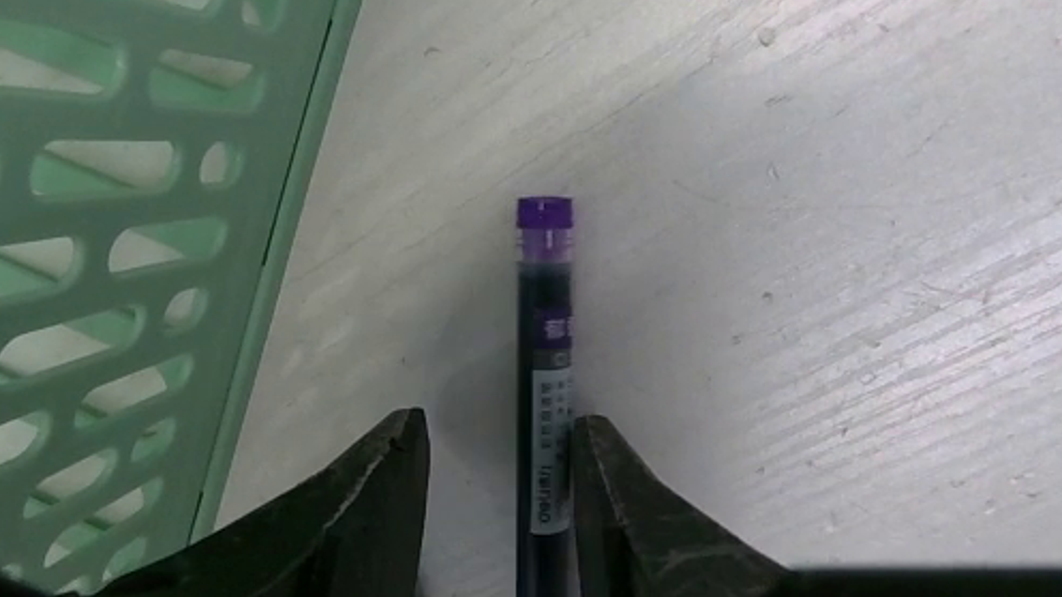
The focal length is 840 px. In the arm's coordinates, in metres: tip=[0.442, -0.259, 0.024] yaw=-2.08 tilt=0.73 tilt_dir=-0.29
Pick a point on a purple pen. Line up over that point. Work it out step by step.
Purple pen: at (542, 375)
Spot straight below the gripper: (500, 428)
Error right in the image ≈ 0.010 m
Error up in the image ≈ 0.011 m
Image right, in the arm's axes = (cos(yaw), sin(yaw)) = (cos(-2.08), sin(-2.08)) = (-0.487, -0.873)
Image up, in the arm's axes = (-sin(yaw), cos(yaw)) = (0.873, -0.487)
Move = error right × image right + error up × image up = 0.010 × (-0.487, -0.873) + 0.011 × (0.873, -0.487) = (0.005, -0.014) m
Target = tip + move = (0.442, -0.259) + (0.005, -0.014) = (0.447, -0.273) m
Length of the move = √(0.005² + (-0.014)²) = 0.015 m
Lined up before the move (within 0.02 m)? 0.015 < 0.02, so yes
